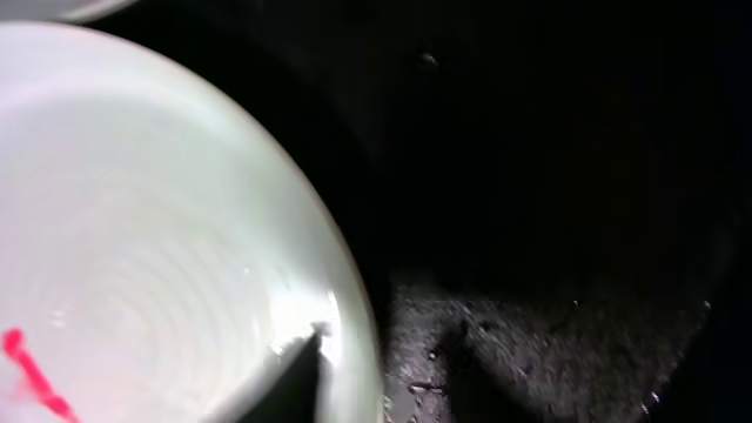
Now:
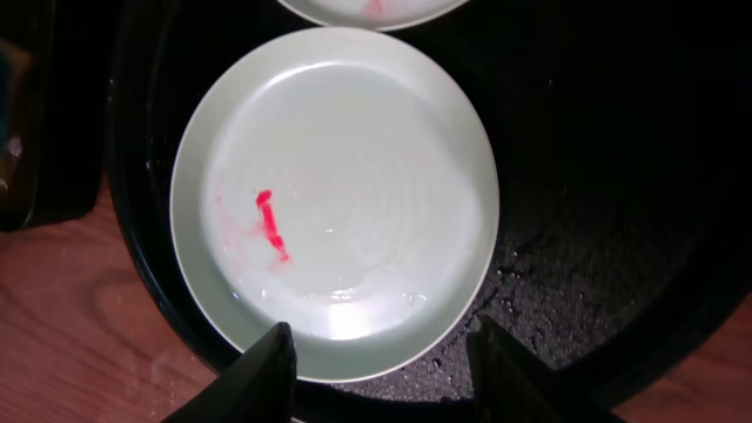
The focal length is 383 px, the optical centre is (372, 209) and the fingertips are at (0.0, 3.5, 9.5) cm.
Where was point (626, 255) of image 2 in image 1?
[603, 333]
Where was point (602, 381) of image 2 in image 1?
out of view
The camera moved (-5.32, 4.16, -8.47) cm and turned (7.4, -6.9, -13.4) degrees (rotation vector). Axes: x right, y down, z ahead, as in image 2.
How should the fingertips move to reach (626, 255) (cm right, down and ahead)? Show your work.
In image 1: (603, 333)
Lens distortion: small
Corrected for the turn = (603, 333) rotated by (-7.4, 6.9, 13.4) degrees = (641, 469)
Disparity in y = 469 - 255 = 214 px
Pixels from centre = 469 - 209 = 260 px
Depth = (focal length * move down - pixels from centre * move ahead) / disparity = (383 * 4.16 - 260 * (-8.47)) / 214 = (1593.28 - (-2202.2)) / 214 = 3795.48 / 214 = 17.7 cm
Right of the camera: about 11.9 cm
Down from the camera: about 2.1 cm
Offset = (right, down, depth) - fingertips = (11.9, 2.1, 17.7) - (0.0, 3.5, 9.5) = (11.9, -1.4, 8.2) cm
Between the fingers? no
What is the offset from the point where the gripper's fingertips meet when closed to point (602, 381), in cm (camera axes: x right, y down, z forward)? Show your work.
In image 1: out of view, so can't triangulate
Estimated depth: about 17.3 cm
Right of the camera: about 10.5 cm
Down from the camera: about 7.9 cm
Offset = (right, down, depth) - fingertips = (10.5, 7.9, 17.3) - (0.0, 3.5, 9.5) = (10.5, 4.4, 7.8) cm
Between the fingers? no
